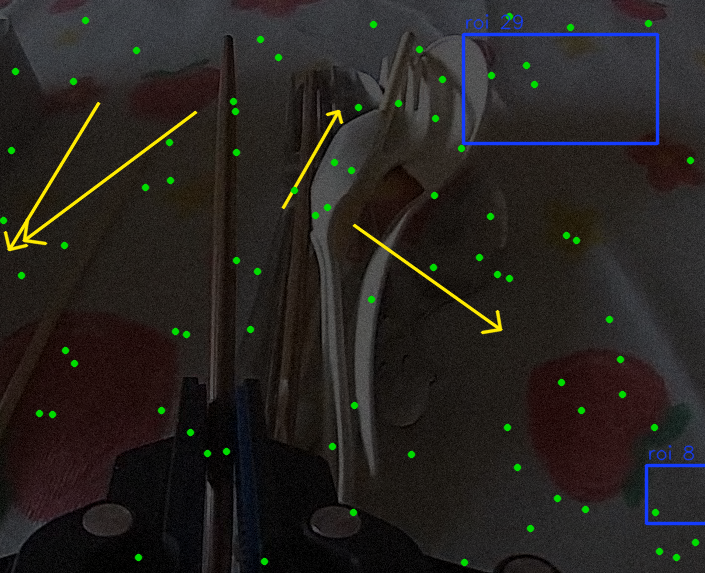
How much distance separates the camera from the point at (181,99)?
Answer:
0.282 metres.
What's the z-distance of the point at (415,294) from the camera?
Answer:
0.195 metres.
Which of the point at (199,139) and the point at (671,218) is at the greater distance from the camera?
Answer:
The point at (199,139).
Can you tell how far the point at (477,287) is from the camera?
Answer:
0.201 metres.
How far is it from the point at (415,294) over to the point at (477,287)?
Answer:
0.022 metres.
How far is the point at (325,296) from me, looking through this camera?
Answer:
0.186 metres.
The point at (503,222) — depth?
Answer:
0.203 metres.
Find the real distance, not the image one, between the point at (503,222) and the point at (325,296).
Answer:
0.065 metres.
